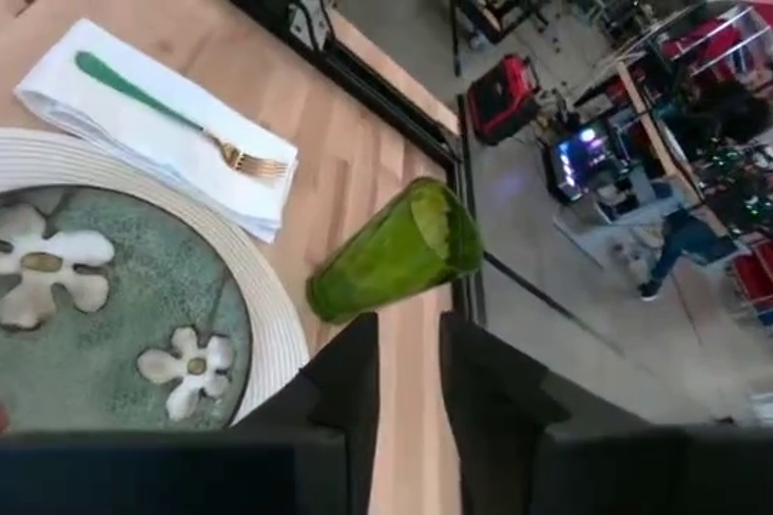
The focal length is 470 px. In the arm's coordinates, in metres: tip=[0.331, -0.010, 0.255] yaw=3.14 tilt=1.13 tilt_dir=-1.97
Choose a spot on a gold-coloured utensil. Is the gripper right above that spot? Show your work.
Gold-coloured utensil: at (266, 169)
Where the gripper would land: (103, 492)
Gap right in the picture ≈ 0.062 m
Gap up in the picture ≈ 0.307 m
Picture right, in the arm's axes = (cos(yaw), sin(yaw)) = (cos(3.14), sin(3.14)) = (-1.000, 0.002)
Picture up, in the arm's axes = (-sin(yaw), cos(yaw)) = (-0.002, -1.000)
Move = gap right * picture right + gap up * picture up = 0.062 * (-1.000, 0.002) + 0.307 * (-0.002, -1.000) = (-0.063, -0.307) m
New position = tip + move = (0.331, -0.010) + (-0.063, -0.307) = (0.268, -0.317) m
Distance to move = sqrt((-0.063)^2 + (-0.307)^2) = 0.313 m
Lined up (within 0.02 m)? 0.313 >= 0.02, so no
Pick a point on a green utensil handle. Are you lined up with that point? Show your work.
Green utensil handle: at (92, 65)
Where the gripper would land: (103, 492)
Gap right in the picture ≈ -0.113 m
Gap up in the picture ≈ 0.325 m
Picture right, in the arm's axes = (cos(yaw), sin(yaw)) = (cos(3.14), sin(3.14)) = (-1.000, 0.002)
Picture up, in the arm's axes = (-sin(yaw), cos(yaw)) = (-0.002, -1.000)
Move = gap right * picture right + gap up * picture up = -0.113 * (-1.000, 0.002) + 0.325 * (-0.002, -1.000) = (0.112, -0.325) m
New position = tip + move = (0.331, -0.010) + (0.112, -0.325) = (0.443, -0.335) m
Distance to move = sqrt(0.112^2 + (-0.325)^2) = 0.344 m
Lined up (within 0.02 m)? 0.344 >= 0.02, so no
